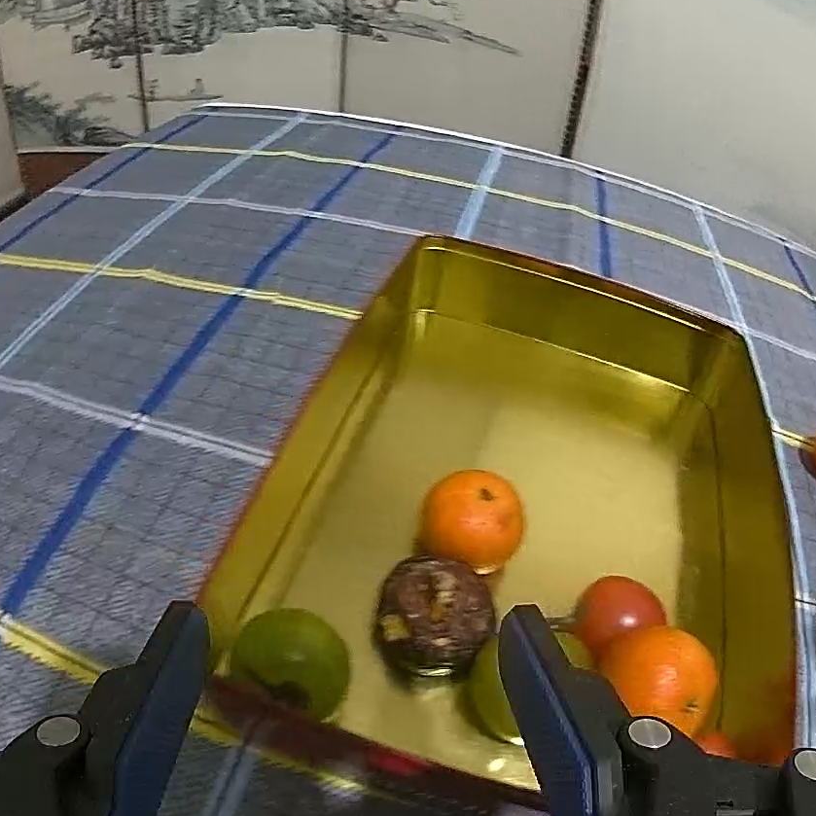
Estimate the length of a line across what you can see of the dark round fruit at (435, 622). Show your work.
Actual span ≈ 3.7 cm
Endpoints: (435, 556), (435, 675)
Apparent span = 675 − 556 = 119 px
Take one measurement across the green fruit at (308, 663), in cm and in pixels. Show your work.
Actual span ≈ 3.3 cm
Endpoints: (241, 630), (348, 683)
Apparent span = √((348 − 241)² + (683 − 630)²) = 119 px
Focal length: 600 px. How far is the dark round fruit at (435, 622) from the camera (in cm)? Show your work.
Distance = focal length × actual span ÷ apparent span = 600 × 3.7 ÷ 119 = 18.7 cm
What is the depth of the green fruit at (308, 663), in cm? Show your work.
Distance = focal length × actual span ÷ apparent span = 600 × 3.3 ÷ 119 = 16.6 cm
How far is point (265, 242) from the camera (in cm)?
36.3
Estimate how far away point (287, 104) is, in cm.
107.4
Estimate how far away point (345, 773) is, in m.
0.16
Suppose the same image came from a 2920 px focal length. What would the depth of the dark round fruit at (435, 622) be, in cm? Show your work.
Distance = focal length × actual span ÷ apparent span = 2920 × 3.7 ÷ 119 = 90.8 cm
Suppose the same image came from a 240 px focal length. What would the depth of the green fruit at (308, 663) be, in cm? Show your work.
Distance = focal length × actual span ÷ apparent span = 240 × 3.3 ÷ 119 = 6.7 cm
